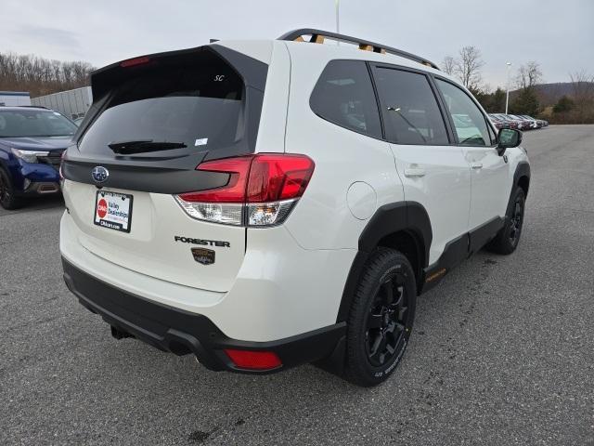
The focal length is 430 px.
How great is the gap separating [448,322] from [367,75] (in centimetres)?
186

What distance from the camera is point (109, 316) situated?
2.13 m

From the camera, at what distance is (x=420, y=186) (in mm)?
2475

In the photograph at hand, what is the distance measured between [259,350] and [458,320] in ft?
6.49

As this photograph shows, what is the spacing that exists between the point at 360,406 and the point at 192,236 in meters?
1.27

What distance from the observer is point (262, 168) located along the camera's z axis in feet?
5.50

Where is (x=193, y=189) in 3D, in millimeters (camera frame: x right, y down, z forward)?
(-413, -135, 1722)

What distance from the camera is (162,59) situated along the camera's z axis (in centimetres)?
212

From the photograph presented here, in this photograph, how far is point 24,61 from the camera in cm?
7675

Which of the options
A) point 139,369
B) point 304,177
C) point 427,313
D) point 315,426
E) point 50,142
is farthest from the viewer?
point 50,142

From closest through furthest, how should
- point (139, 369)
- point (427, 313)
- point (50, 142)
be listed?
point (139, 369), point (427, 313), point (50, 142)

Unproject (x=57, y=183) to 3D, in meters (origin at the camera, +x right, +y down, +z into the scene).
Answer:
(-3.75, -0.62, 6.76)

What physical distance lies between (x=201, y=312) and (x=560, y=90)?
8282cm

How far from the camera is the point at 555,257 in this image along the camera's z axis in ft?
14.8

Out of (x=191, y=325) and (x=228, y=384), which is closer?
(x=191, y=325)

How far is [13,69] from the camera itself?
7262 cm

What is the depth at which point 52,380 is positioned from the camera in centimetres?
248

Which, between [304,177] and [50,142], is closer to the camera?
[304,177]

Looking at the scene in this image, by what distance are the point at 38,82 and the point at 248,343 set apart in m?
79.9

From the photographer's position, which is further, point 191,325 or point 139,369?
point 139,369

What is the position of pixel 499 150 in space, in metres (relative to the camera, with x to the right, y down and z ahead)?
(1.75, -0.63, 3.73)

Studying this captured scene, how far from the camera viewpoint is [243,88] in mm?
1821

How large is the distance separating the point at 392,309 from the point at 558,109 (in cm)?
6792
